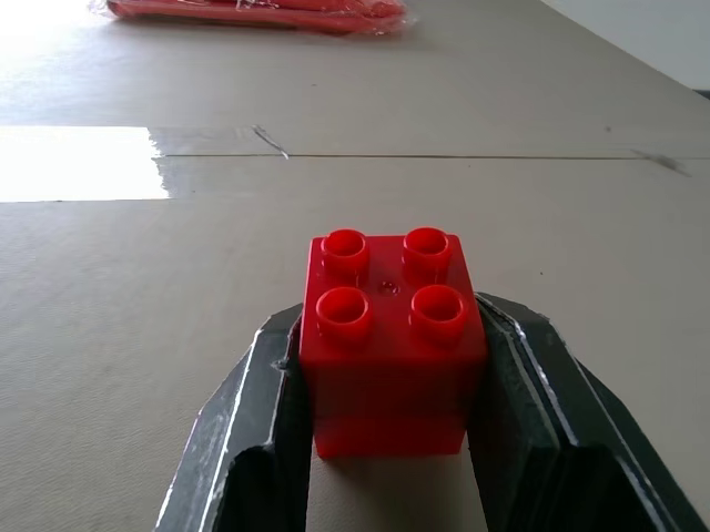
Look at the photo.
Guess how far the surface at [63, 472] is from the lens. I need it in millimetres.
The camera's distance to the surface at [63, 472] comes out to 86 mm.
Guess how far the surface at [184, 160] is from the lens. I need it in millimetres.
The camera's distance to the surface at [184, 160] comes out to 177 mm.
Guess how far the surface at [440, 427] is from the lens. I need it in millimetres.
The camera's distance to the surface at [440, 427] comes out to 83 mm.
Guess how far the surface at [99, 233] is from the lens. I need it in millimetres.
The camera's distance to the surface at [99, 233] comes out to 139 mm.
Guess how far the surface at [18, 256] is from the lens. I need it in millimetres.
The camera's distance to the surface at [18, 256] comes out to 128 mm.
